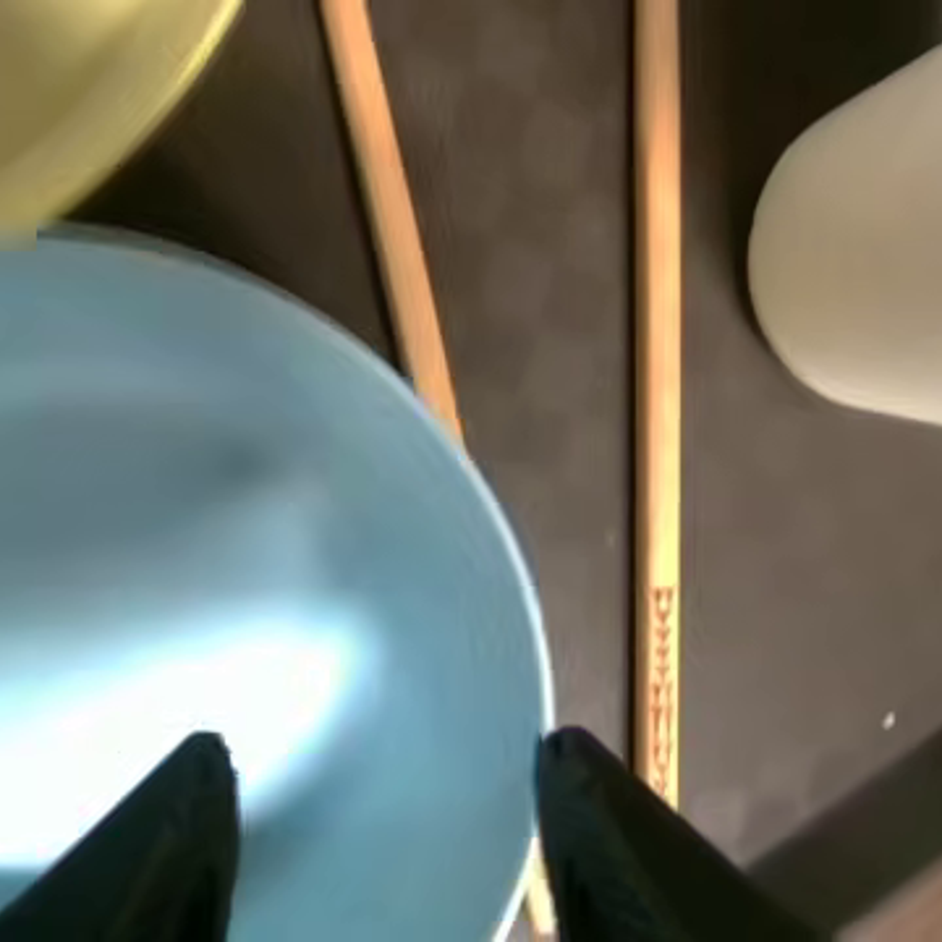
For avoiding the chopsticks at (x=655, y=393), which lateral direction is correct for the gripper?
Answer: left
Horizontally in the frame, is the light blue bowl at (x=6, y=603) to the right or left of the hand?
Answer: left
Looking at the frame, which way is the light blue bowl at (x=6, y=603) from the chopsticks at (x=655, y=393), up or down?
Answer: down
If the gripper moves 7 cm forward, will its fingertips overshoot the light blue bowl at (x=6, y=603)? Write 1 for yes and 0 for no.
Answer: 1
